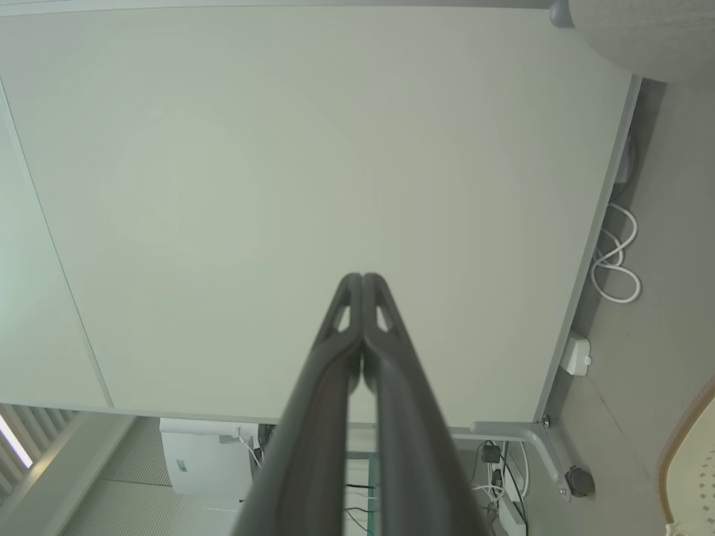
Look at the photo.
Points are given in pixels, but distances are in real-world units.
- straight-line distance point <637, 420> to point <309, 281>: 73 cm
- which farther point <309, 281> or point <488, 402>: Point <488, 402>
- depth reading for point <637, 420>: 69 cm
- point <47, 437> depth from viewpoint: 258 cm
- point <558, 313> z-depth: 83 cm
